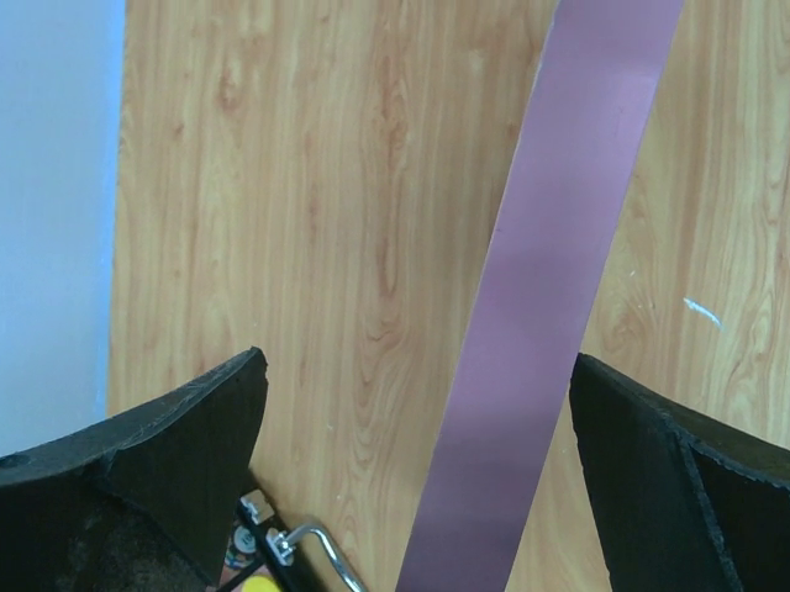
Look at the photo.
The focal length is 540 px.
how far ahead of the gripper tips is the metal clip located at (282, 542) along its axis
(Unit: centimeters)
Close to 5.0 centimeters.
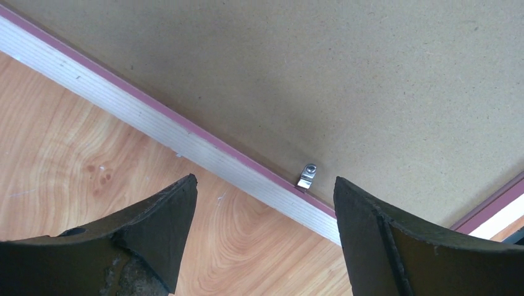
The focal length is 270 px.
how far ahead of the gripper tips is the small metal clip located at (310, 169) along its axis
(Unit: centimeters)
Close to 1.4 centimeters.
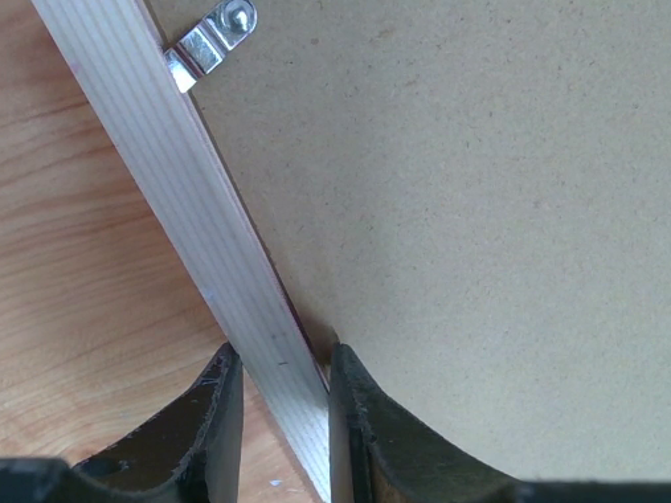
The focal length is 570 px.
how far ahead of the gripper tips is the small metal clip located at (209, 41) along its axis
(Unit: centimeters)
Close to 2.8 centimeters.
